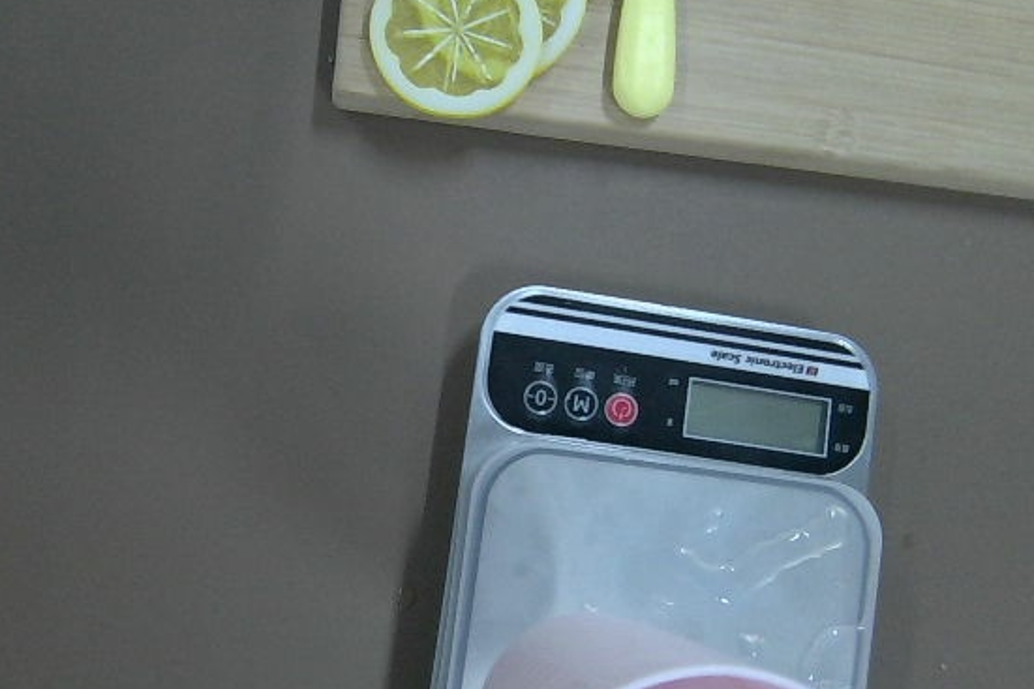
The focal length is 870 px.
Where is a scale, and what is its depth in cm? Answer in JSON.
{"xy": [669, 459], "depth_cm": 29.2}
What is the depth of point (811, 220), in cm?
33.9
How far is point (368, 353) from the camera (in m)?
0.315
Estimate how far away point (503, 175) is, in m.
0.324
